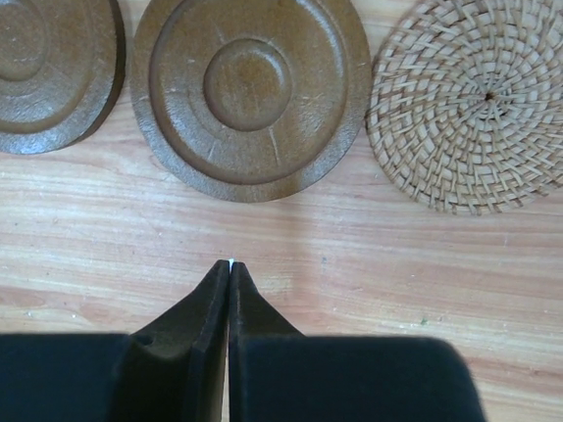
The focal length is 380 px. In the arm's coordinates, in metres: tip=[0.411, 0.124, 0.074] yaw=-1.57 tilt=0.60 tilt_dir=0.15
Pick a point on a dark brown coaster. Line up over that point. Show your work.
Dark brown coaster: at (252, 77)
Where the gripper would land: (245, 228)
Error right in the image ≈ 0.004 m
Error up in the image ≈ 0.076 m
Image right, in the arm's axes = (cos(yaw), sin(yaw)) = (cos(-1.57), sin(-1.57)) = (0.001, -1.000)
Image up, in the arm's axes = (-sin(yaw), cos(yaw)) = (1.000, 0.001)
Move = error right * image right + error up * image up = 0.004 * (0.001, -1.000) + 0.076 * (1.000, 0.001) = (0.076, -0.004) m
Target = tip + move = (0.411, 0.124) + (0.076, -0.004) = (0.487, 0.120) m
Length of the move = sqrt(0.076^2 + (-0.004)^2) = 0.076 m
Lined up to begin with (within 0.02 m)? 0.076 >= 0.02, so no
